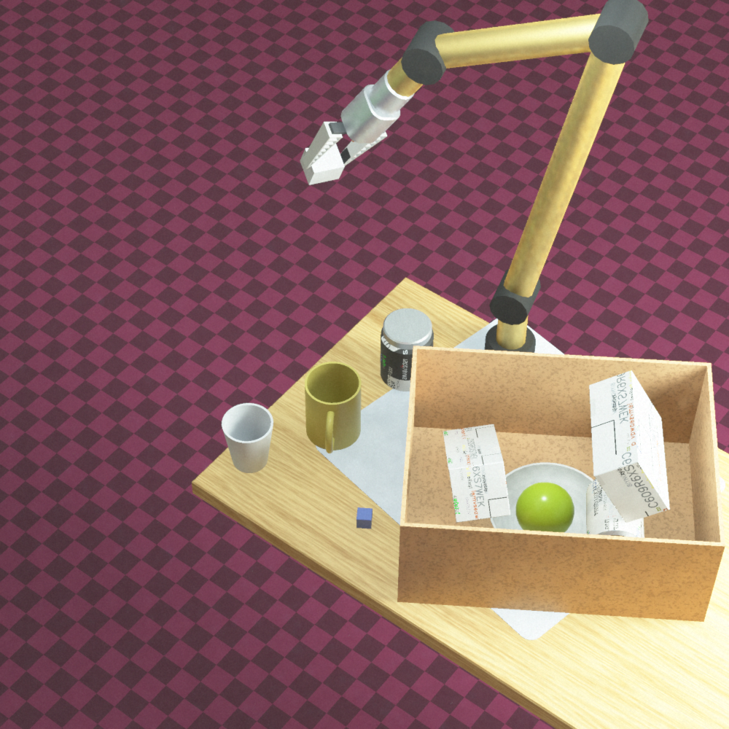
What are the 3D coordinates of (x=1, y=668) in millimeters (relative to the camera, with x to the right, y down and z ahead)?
(-647, 540, 3067)

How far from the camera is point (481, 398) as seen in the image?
239.5cm

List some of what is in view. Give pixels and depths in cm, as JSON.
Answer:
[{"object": "mug", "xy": [332, 405], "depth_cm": 235.4}, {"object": "cup", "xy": [248, 436], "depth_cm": 241.8}]

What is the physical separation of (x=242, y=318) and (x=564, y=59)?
1140mm

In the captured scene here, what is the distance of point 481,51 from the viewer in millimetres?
2142

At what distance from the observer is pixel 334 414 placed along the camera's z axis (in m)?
2.368

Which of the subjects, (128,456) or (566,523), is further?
(128,456)

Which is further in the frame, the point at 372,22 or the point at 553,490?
the point at 372,22

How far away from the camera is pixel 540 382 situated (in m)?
2.360

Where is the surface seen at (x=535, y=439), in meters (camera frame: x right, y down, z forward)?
(0.242, 0.106, 2.440)

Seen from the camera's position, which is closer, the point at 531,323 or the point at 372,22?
the point at 531,323

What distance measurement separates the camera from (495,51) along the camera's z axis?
2.132m

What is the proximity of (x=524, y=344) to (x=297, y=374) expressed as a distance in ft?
3.536

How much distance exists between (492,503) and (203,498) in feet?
1.444

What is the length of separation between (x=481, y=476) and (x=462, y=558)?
0.106m

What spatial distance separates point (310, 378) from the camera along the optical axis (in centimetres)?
240.0

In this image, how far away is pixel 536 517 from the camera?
2269 mm

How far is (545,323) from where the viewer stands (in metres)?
3.623
